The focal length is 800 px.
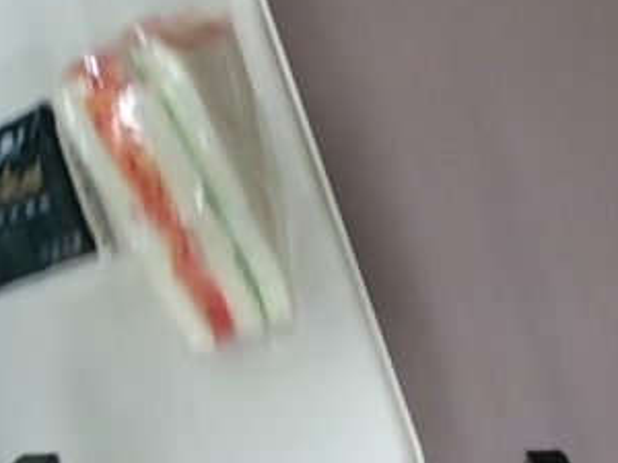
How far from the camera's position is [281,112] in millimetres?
361

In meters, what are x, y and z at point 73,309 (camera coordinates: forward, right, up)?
(0.371, -0.107, -0.035)

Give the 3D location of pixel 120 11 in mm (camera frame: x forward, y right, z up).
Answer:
(369, -87, 103)

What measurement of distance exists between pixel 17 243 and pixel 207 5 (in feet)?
0.445

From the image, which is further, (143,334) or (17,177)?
(143,334)

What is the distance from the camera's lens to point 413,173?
14.12 inches

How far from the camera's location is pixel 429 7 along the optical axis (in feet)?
1.174

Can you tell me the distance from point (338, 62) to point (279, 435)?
171 mm

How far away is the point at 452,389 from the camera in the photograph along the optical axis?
35.7cm

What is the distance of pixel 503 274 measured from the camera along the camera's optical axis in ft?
1.165

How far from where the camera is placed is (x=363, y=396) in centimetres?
35.9

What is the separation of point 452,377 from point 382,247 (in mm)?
66

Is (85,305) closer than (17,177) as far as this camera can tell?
No

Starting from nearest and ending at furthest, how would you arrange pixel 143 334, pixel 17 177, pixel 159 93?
pixel 159 93 < pixel 17 177 < pixel 143 334

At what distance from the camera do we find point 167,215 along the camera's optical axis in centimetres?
29.5

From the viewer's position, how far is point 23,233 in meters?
0.343

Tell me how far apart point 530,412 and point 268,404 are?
0.117 m

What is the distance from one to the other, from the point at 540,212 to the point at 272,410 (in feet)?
0.491

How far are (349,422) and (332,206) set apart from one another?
9.7 cm

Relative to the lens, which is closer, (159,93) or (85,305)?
(159,93)

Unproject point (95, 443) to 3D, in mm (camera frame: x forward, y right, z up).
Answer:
(370, -96, -96)

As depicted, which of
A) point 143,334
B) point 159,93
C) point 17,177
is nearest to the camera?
point 159,93

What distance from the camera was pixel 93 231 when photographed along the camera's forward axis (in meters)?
0.349
